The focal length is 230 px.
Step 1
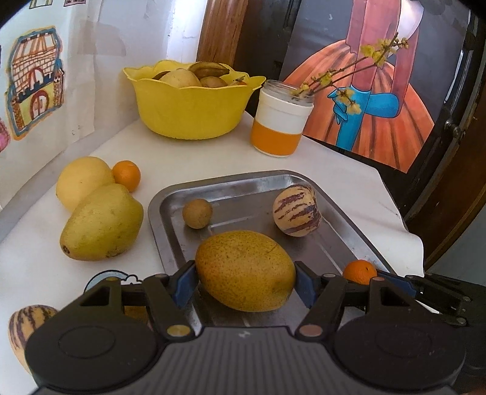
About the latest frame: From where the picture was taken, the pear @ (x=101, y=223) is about 13 centimetres away.
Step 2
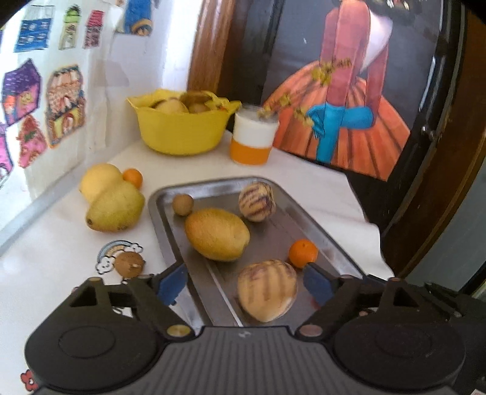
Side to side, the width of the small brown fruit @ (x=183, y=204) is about 3 centimetres.
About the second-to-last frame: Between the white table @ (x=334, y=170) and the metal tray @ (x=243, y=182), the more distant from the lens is the white table.
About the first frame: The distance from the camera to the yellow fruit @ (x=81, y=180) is 15 centimetres.
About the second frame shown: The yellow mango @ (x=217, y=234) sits 21 centimetres from the camera.
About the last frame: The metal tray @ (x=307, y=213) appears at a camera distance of 32 centimetres.
